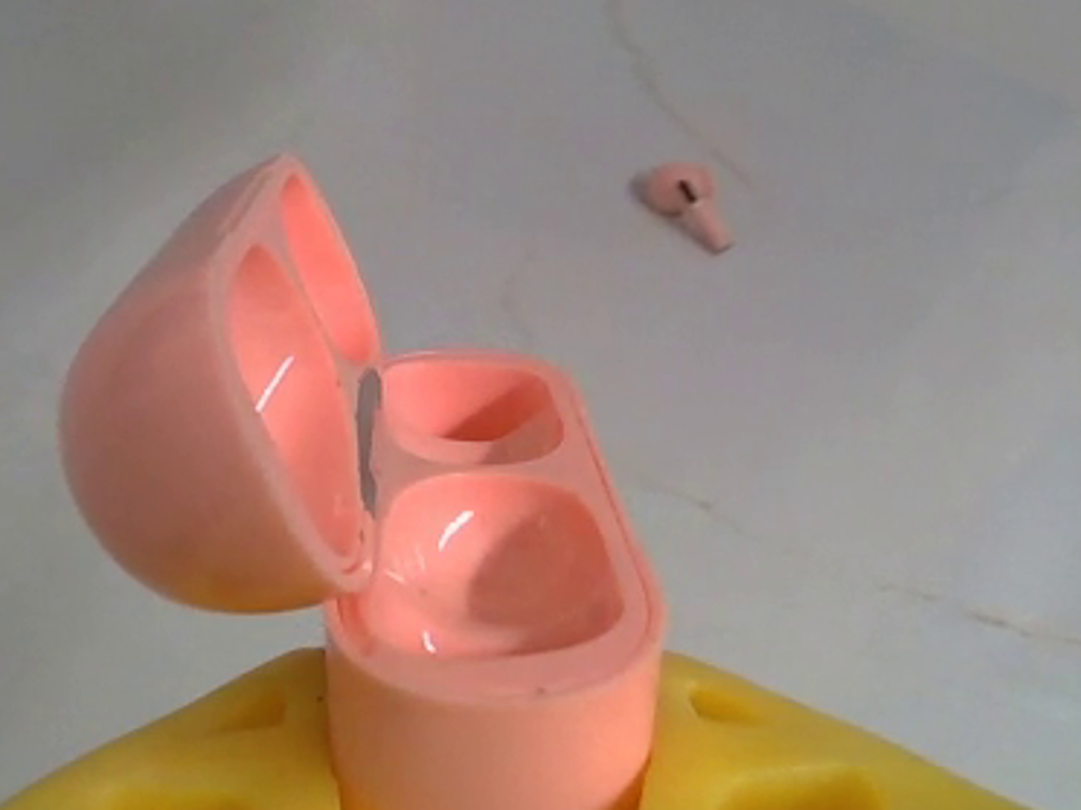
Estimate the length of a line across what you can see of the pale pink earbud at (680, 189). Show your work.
Real size ≈ 2.7 cm
Endpoints: (651, 169), (724, 221)
Size in pixels = √((724 − 651)² + (221 − 169)²) = 90 px
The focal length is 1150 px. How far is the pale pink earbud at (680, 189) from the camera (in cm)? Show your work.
Distance from the camera = focal length × real size ÷ size in pixels = 1150 × 2.7 ÷ 90 = 34.5 cm
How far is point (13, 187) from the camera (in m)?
0.31
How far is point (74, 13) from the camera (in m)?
0.36
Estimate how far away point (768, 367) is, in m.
0.32
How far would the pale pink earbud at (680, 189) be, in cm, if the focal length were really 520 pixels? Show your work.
Distance from the camera = focal length × real size ÷ size in pixels = 520 × 2.7 ÷ 90 = 15.6 cm
